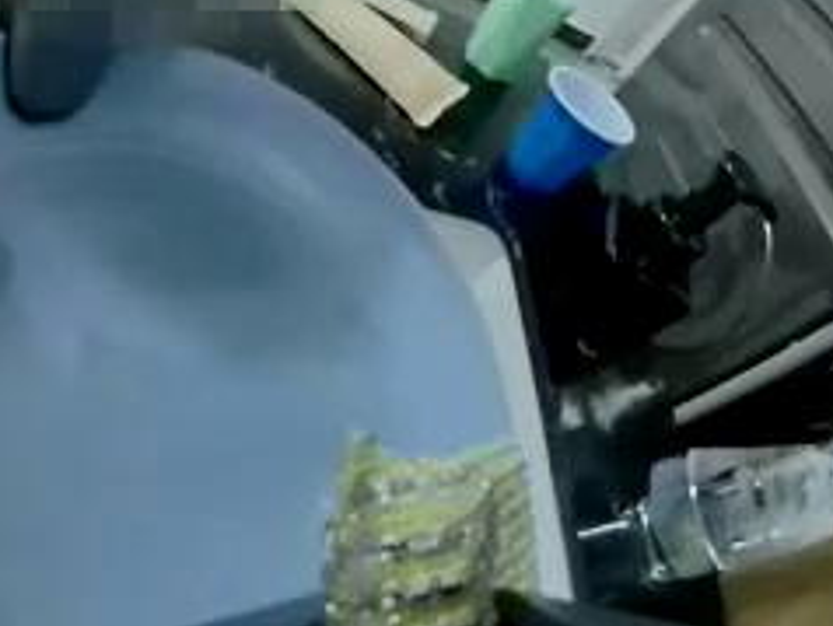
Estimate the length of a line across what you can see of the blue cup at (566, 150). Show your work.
Real size ≈ 8.8 cm
Edges: (543, 194), (600, 89)
Size in the image = √((600 - 543)² + (194 - 89)²) = 119 px
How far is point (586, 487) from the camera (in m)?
0.282
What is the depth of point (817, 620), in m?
0.231
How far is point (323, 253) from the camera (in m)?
0.196
